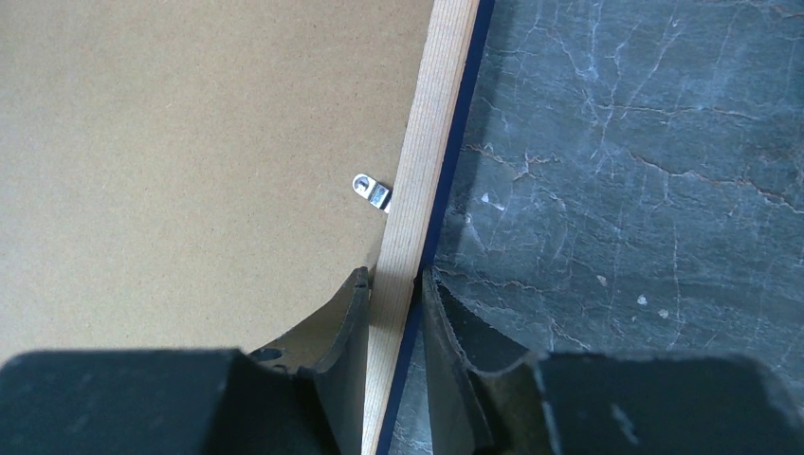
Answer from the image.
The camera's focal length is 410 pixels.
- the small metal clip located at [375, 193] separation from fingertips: 3cm
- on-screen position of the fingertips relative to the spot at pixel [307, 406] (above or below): above
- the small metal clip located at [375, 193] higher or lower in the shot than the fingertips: higher
